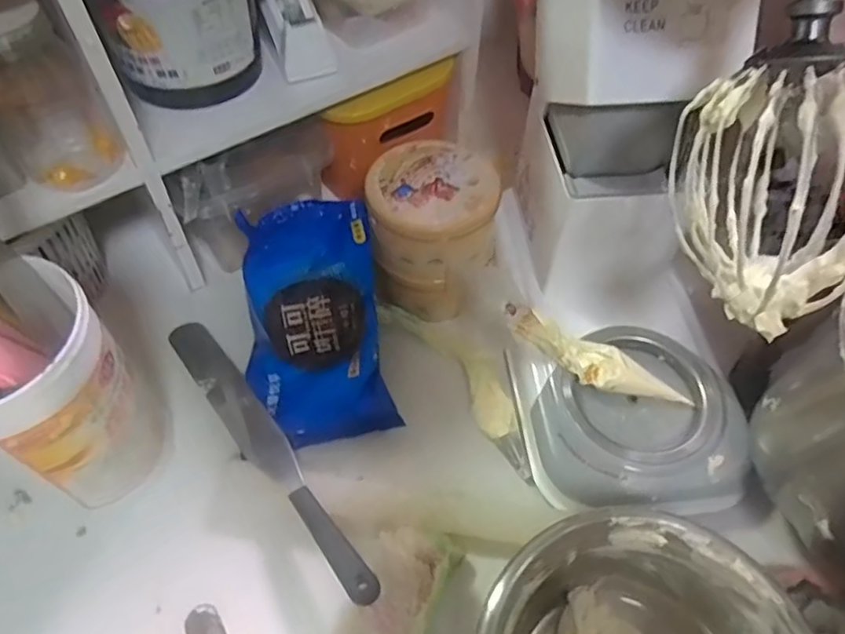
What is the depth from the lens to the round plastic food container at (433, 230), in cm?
65.0
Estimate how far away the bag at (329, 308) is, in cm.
61.6
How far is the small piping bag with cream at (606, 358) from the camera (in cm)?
58.2
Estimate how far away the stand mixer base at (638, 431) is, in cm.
58.7
